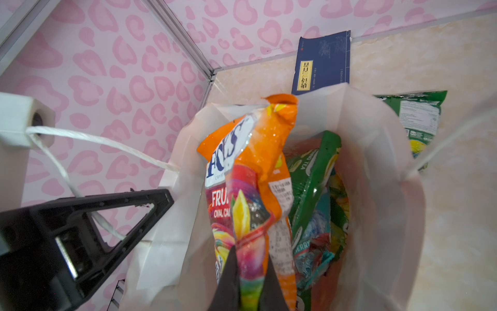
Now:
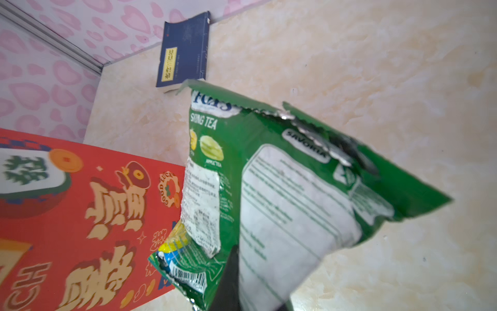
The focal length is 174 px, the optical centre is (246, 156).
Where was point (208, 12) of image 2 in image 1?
[349, 32]
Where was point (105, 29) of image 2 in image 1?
[236, 38]
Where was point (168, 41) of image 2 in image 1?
[303, 54]
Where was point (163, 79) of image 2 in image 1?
[299, 88]
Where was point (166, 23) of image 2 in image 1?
[301, 38]
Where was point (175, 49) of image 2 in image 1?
[310, 62]
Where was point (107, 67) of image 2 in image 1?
[221, 72]
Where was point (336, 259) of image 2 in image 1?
out of view
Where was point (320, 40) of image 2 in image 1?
out of view
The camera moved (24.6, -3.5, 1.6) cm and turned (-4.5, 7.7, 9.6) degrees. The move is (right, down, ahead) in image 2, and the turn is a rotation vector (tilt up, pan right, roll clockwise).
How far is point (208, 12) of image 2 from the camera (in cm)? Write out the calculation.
Match in image 1: (349, 32)
Lens distortion: small, but non-square pixels can throw off triangulation
Depth by eye ≈ 43.6 cm
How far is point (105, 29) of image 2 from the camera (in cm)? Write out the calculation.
Match in image 1: (236, 38)
Lens distortion: small, but non-square pixels can throw off triangulation
Depth by eye ≈ 50.9 cm
